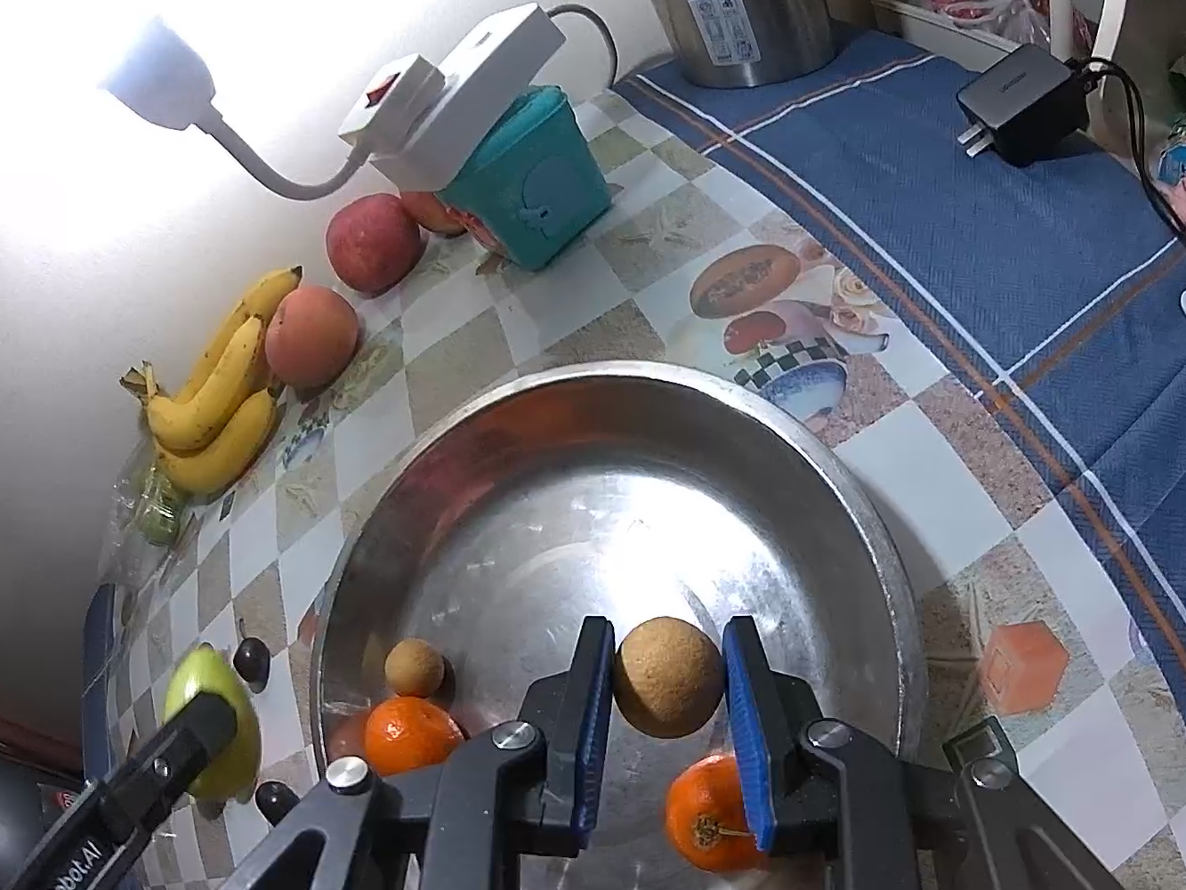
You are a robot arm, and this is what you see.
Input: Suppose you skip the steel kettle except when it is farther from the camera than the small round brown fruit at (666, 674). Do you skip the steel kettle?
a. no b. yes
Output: a
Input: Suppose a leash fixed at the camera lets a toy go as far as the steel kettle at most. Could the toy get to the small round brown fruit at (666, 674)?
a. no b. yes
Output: b
